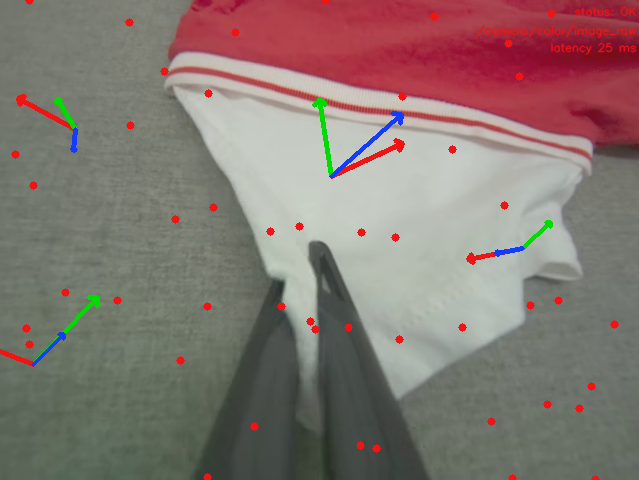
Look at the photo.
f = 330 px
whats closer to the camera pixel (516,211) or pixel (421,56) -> Pixel (516,211)
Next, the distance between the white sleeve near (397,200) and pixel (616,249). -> 9cm
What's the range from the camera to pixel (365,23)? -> 15cm
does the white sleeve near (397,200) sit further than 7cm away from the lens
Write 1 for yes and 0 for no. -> 1
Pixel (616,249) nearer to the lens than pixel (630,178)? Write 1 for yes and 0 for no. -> 1
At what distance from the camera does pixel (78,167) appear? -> 10cm
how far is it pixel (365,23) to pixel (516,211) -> 12cm
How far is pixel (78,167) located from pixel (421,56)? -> 14cm
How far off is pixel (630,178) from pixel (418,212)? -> 12cm
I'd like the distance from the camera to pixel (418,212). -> 11cm
